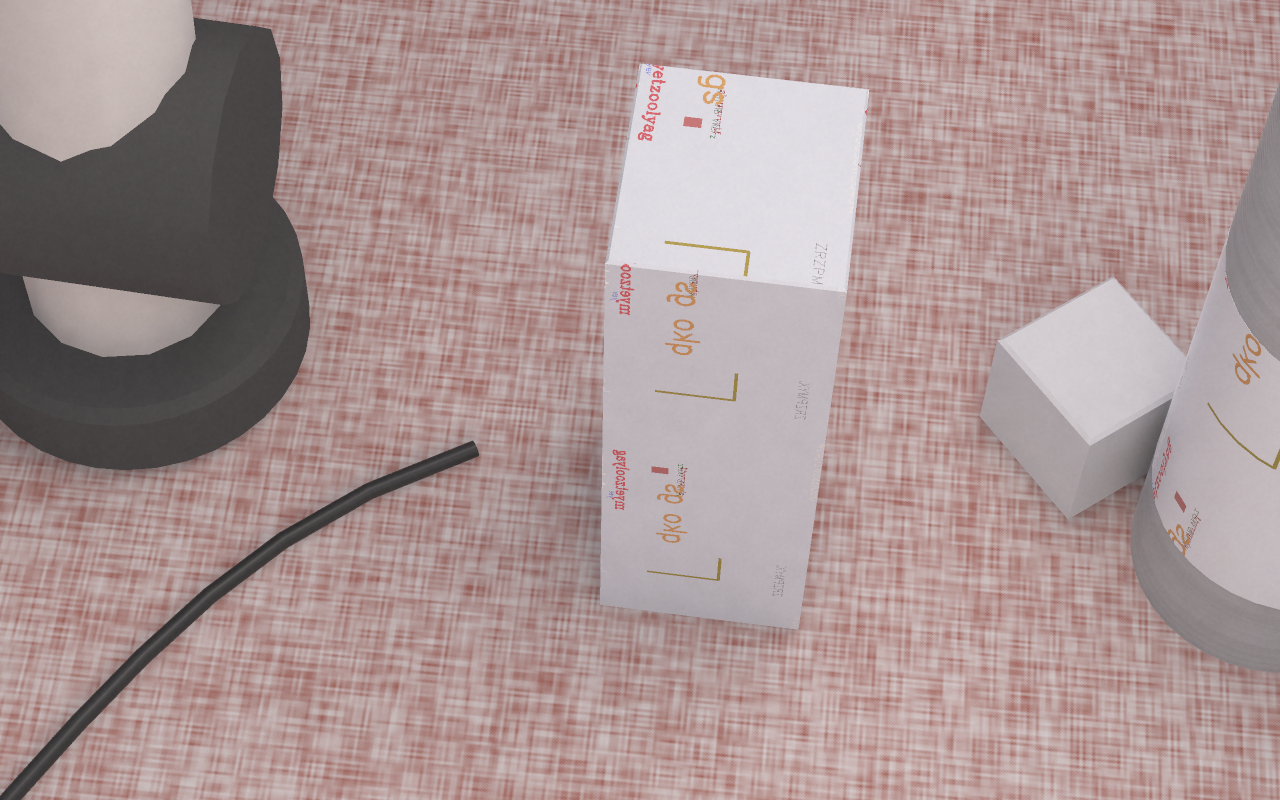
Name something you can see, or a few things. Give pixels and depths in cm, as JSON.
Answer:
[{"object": "cube", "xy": [1083, 395], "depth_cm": 85.9}]

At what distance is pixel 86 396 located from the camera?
86.7 centimetres

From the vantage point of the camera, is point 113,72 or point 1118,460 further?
point 1118,460

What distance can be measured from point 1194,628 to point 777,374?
196 millimetres

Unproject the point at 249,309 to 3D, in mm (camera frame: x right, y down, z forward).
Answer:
(-129, -30, 887)

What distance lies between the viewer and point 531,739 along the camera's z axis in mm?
841

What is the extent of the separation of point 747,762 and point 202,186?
0.801 ft

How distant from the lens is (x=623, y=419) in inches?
30.47

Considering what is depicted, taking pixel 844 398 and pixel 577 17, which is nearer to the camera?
pixel 844 398

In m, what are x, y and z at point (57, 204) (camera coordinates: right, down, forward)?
(-0.173, -0.058, 0.799)

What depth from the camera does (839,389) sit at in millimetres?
916

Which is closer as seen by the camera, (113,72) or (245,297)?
(113,72)

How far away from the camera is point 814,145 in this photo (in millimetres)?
735

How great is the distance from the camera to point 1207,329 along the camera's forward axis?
0.775 metres

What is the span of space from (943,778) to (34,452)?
0.319 metres

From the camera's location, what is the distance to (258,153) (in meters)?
0.847

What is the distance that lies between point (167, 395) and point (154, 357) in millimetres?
16

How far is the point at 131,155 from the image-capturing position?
792mm
